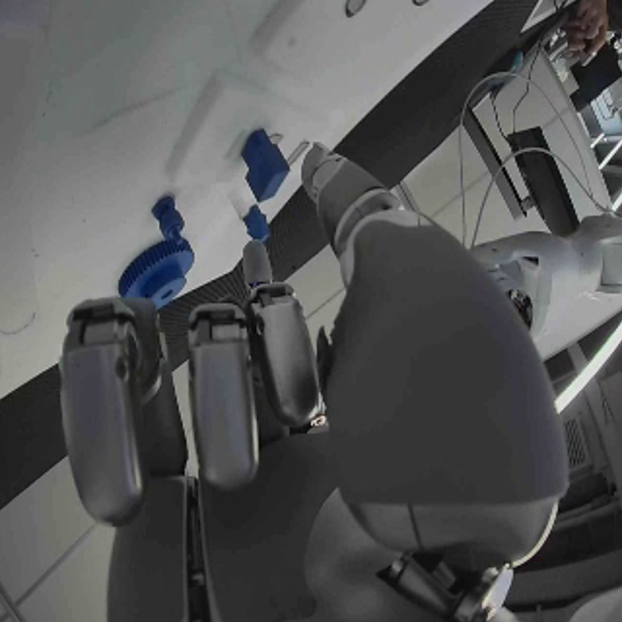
sensor-to-spot at (531, 43) distance ... 31.7 cm.
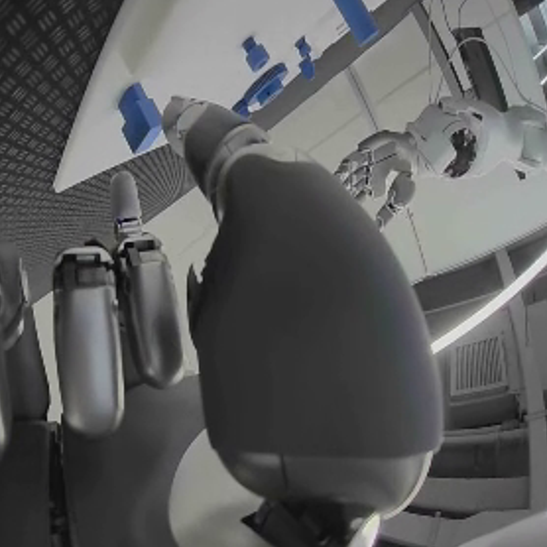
sensor-to-spot at (60, 172) distance ... 12.5 cm.
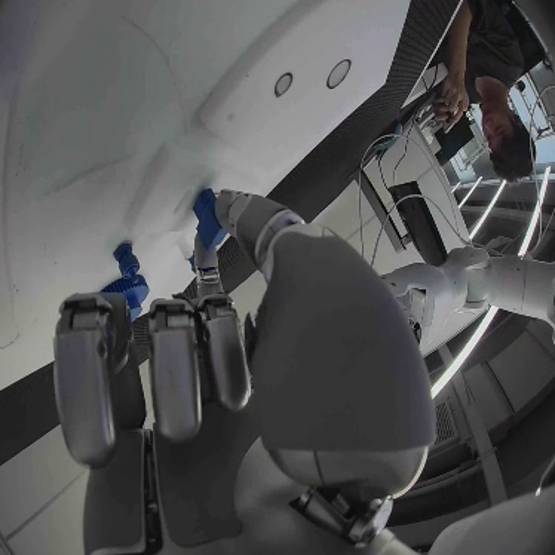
sensor-to-spot at (129, 244) distance ... 11.3 cm.
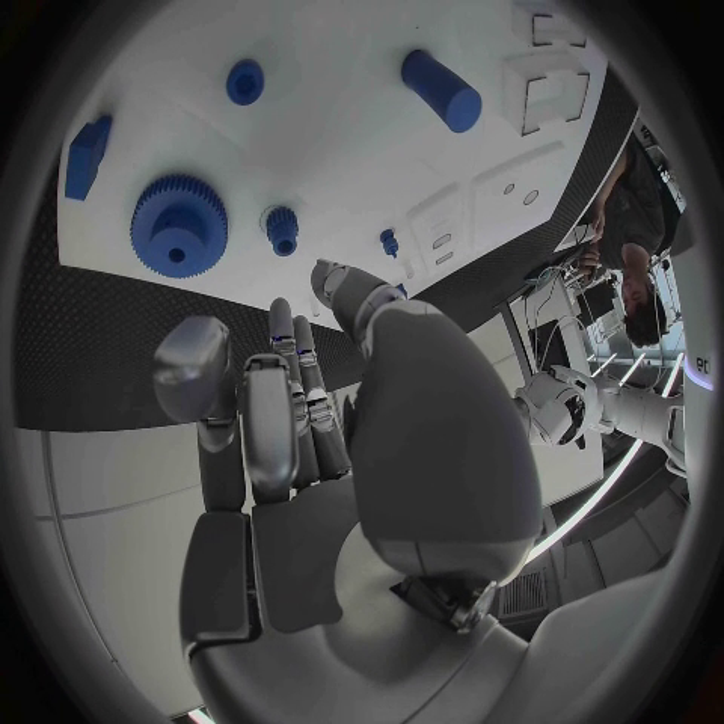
sensor-to-spot at (329, 353) distance ... 46.3 cm.
